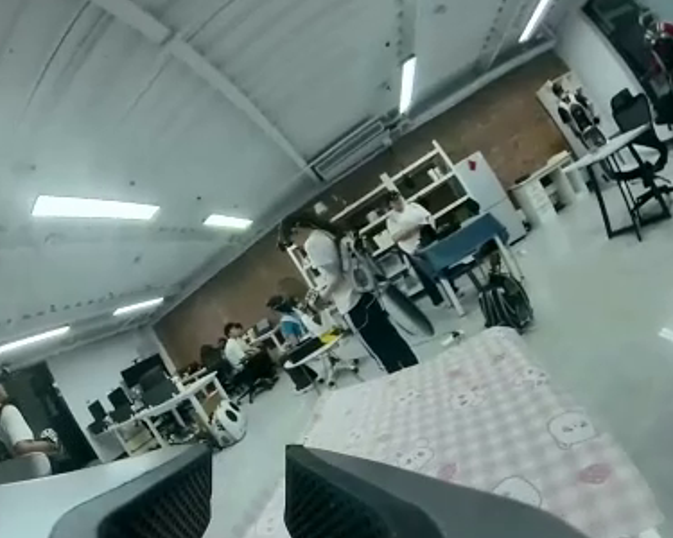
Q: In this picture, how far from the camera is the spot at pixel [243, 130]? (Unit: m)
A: 2.696 m from the camera.
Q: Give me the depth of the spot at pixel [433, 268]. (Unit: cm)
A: It's about 277.8 cm away.
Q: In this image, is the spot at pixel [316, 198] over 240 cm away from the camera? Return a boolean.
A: true
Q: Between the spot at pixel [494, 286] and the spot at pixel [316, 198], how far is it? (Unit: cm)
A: Best guess: 350.4 cm.
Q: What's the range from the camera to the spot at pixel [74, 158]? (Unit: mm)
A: It's 1416 mm away.
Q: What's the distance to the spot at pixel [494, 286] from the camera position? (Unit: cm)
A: Its depth is about 200.4 cm.
